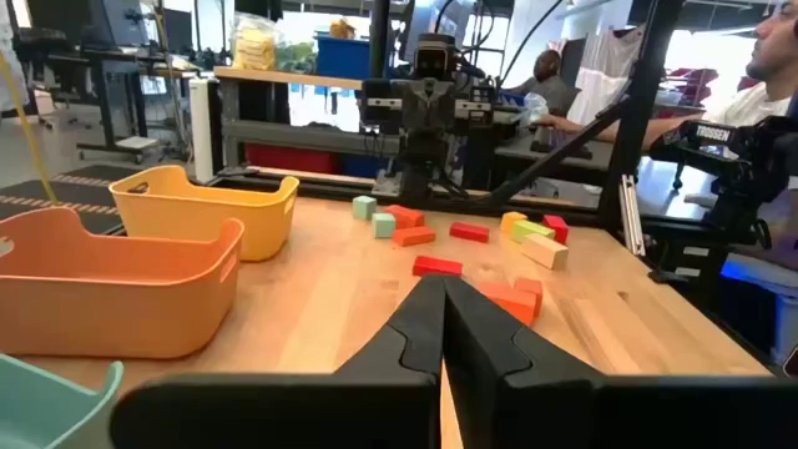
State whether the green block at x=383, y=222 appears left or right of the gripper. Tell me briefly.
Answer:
That's left.
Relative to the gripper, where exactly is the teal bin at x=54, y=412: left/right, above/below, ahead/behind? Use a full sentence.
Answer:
It's 8.3 inches to the left, 4.9 inches down and 3.3 inches forward.
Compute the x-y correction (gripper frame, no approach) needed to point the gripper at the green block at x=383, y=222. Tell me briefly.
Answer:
Shift 1.5 inches to the left and 5.0 inches down.
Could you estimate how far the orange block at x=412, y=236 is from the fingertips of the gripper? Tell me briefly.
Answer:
17.1 inches from the fingertips.
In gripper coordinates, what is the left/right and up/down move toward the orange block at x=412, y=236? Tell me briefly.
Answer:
Move 0.1 inches to the right and 5.5 inches down.
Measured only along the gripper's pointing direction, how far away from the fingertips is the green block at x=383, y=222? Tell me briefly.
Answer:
Looks like 16.8 inches.
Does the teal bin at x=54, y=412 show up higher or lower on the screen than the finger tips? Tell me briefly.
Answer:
The teal bin at x=54, y=412 is lower in the frame.
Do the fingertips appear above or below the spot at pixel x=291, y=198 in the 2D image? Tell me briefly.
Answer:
The fingertips appear below the spot at pixel x=291, y=198 in the 2D image.
